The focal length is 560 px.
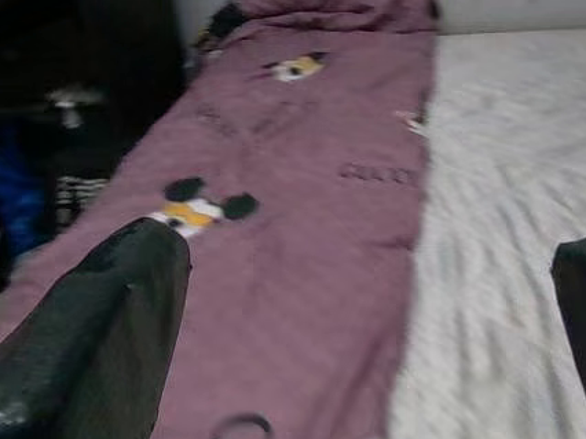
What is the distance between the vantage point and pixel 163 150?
83.9cm

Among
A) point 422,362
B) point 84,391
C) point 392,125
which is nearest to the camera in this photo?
point 84,391

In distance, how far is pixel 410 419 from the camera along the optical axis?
1.382ft

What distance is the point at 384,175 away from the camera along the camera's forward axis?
69.6 cm

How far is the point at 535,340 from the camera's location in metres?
0.47

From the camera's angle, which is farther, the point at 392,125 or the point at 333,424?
the point at 392,125

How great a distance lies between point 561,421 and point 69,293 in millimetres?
423

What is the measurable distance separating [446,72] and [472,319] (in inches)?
25.67

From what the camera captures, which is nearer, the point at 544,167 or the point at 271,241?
the point at 271,241

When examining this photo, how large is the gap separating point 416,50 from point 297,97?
27.9 centimetres

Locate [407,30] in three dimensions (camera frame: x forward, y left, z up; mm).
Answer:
(1121, -232, 379)

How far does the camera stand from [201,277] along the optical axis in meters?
0.57

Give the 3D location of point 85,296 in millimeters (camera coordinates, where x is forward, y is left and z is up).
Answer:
(71, 25, -9)

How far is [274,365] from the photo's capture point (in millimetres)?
459

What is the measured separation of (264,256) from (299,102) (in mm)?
397

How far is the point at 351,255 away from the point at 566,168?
328mm

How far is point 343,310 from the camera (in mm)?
503

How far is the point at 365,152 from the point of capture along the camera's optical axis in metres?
0.74

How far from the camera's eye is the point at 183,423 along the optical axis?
419mm

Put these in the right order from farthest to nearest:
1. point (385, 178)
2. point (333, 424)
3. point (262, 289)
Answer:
point (385, 178) → point (262, 289) → point (333, 424)

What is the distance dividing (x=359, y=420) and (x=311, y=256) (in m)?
0.21

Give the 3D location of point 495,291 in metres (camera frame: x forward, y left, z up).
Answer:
(0.524, -0.194, -0.068)

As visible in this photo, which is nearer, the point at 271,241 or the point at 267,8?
the point at 271,241
